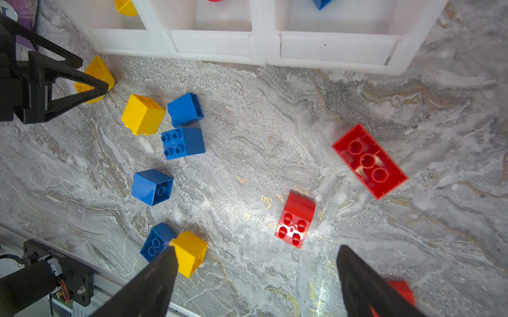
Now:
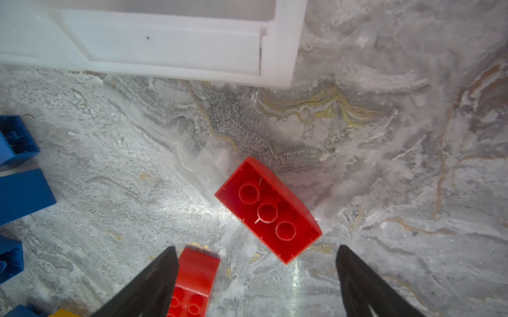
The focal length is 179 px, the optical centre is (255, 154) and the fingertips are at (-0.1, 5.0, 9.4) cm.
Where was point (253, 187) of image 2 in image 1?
[360, 143]
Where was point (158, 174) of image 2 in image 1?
[281, 137]
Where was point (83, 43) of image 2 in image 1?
[281, 50]
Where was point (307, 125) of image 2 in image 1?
[397, 108]
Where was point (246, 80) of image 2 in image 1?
[373, 69]
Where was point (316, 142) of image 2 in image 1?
[402, 120]
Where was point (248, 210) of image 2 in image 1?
[353, 158]
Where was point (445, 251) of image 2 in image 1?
out of view
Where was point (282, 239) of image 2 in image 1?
[377, 181]
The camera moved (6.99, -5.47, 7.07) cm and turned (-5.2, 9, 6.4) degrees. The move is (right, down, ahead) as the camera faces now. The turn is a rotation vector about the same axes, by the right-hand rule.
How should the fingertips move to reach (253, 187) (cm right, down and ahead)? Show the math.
In image 1: (360, 143)
Lens distortion: small
Without the rotation = (360, 143) rotated by (5.2, -9, -6.4) degrees = (324, 119)
Shift in x = 324 - 253 = 71 px
Pixels from centre = 324 - 255 = 69 px
Depth = (focal length * move right - pixels from centre * move ahead) / shift = (179 * 6.99 - 69 * 7.07) / 71 = (1251.21 - 487.83) / 71 = 763.38 / 71 = 10.8 cm
Right of the camera = (x - centre x) * depth / focal length = (253 - 255) * 10.8 / 179 = -0.1 cm
Down from the camera = (y - centre y) * depth / focal length = (187 - 154) * 10.8 / 179 = 2.0 cm
From the fingertips = (right, down, depth) - fingertips = (-0.1, 2.0, 10.8) - (-0.1, 5.0, 9.4) = (0.0, -3.0, 1.4) cm
Would the fingertips close on that exact spot? no
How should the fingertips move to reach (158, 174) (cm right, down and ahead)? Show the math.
In image 1: (281, 137)
Lens distortion: small
Without the rotation = (281, 137) rotated by (5.2, -9, -6.4) degrees = (250, 119)
Shift in x = 250 - 158 = 92 px
Pixels from centre = 250 - 255 = -5 px
Depth = (focal length * move right - pixels from centre * move ahead) / shift = (179 * 6.99 - (-5) * 7.07) / 92 = (1251.21 - (-35.35)) / 92 = 1286.56 / 92 = 14.0 cm
Right of the camera = (x - centre x) * depth / focal length = (158 - 255) * 14.0 / 179 = -7.6 cm
Down from the camera = (y - centre y) * depth / focal length = (174 - 154) * 14.0 / 179 = 1.6 cm
From the fingertips = (right, down, depth) - fingertips = (-7.6, 1.6, 14.0) - (-0.1, 5.0, 9.4) = (-7.5, -3.4, 4.6) cm
Would the fingertips close on that exact spot? no
